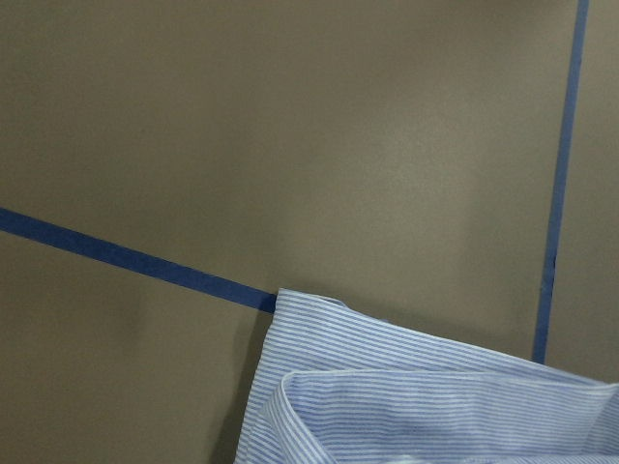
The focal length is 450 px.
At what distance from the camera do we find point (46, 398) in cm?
20.2

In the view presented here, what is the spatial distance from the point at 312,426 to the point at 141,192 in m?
0.143

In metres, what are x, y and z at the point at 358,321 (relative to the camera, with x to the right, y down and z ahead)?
(0.025, 0.044, 0.230)

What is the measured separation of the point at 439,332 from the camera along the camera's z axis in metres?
0.264

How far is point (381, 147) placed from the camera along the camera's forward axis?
0.892ft

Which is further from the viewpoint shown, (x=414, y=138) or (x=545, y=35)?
(x=545, y=35)

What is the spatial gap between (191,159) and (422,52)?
6.54 inches

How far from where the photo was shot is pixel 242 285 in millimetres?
235

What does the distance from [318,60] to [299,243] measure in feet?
0.367

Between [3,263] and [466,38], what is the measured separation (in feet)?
0.996

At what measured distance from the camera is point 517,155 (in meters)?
0.301

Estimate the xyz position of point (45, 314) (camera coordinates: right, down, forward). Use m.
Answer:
(-0.122, 0.037, 0.207)

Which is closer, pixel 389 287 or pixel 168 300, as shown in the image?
pixel 168 300

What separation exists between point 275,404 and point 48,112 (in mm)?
180

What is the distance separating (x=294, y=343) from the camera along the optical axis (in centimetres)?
22.4

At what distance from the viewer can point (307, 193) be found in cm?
25.3

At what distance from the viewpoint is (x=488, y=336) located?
0.272m

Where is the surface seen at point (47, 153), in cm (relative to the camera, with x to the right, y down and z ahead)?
(-12.7, -4.0, 21.8)

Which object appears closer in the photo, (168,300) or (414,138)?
(168,300)

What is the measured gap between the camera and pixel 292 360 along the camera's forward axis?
22.2 cm

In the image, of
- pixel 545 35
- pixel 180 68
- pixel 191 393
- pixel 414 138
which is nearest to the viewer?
pixel 191 393

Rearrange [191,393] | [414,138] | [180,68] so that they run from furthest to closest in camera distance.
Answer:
[414,138] → [180,68] → [191,393]

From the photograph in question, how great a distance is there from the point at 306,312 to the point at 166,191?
3.72 inches
